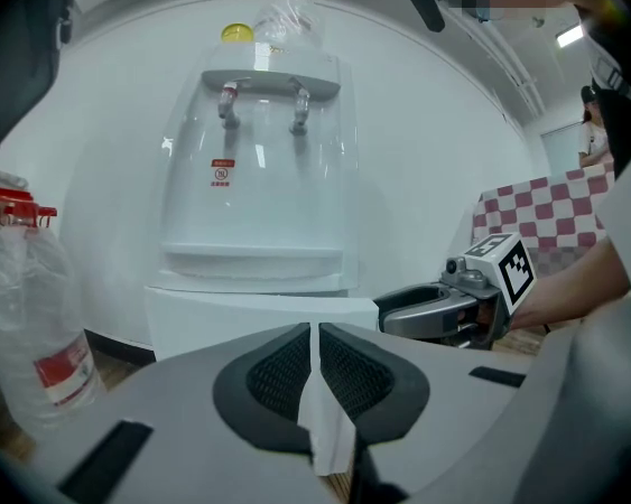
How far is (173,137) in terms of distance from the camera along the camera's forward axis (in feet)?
0.54

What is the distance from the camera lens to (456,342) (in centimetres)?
15.1

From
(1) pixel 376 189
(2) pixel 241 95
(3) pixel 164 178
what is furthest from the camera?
(1) pixel 376 189

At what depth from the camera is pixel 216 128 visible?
0.20m

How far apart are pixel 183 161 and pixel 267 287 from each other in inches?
8.50

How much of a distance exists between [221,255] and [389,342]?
0.18 m

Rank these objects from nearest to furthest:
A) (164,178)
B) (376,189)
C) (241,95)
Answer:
(164,178)
(241,95)
(376,189)

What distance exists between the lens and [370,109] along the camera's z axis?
21.30 inches

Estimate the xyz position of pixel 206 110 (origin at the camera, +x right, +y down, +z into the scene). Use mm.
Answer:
(-169, -217, 183)

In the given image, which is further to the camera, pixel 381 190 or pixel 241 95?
pixel 381 190

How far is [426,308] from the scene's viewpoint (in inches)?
5.68

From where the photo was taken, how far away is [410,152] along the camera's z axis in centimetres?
58.7

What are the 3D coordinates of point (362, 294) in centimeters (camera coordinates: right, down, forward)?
(15.9, 14.3, 55.5)

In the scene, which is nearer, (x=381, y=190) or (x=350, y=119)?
(x=350, y=119)

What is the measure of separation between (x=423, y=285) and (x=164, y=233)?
357mm

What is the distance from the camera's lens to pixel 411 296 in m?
0.21

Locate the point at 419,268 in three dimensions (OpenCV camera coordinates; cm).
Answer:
(41.5, 6.8, 61.3)

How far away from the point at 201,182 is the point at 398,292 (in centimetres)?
31.7

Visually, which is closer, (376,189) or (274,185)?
(274,185)

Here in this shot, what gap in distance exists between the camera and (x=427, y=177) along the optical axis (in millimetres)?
610

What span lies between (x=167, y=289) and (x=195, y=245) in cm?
7.4

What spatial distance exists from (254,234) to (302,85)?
242 mm

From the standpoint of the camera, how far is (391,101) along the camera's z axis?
566 mm
